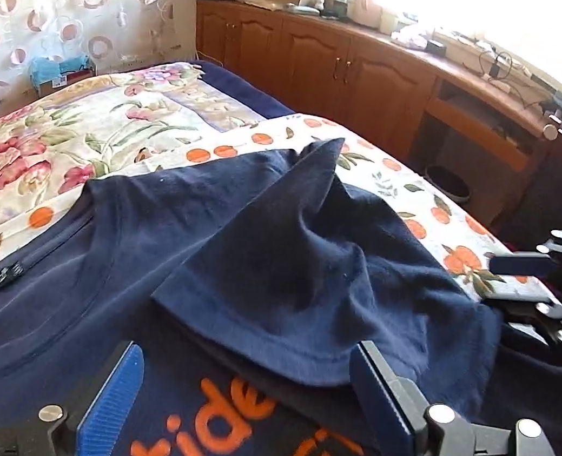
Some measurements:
Operator: Which is the far one, the spot at pixel [33, 132] or the spot at pixel [278, 375]?
A) the spot at pixel [33, 132] B) the spot at pixel [278, 375]
Robot: A) the spot at pixel [33, 132]
Operator: Which is the far one, the spot at pixel [202, 390] or the spot at pixel [183, 161]?
A) the spot at pixel [202, 390] B) the spot at pixel [183, 161]
Robot: B) the spot at pixel [183, 161]
Operator: Tell me the distance from the camera to the spot at pixel [60, 32].
A) 48 inches B) 26 inches
Robot: A) 48 inches
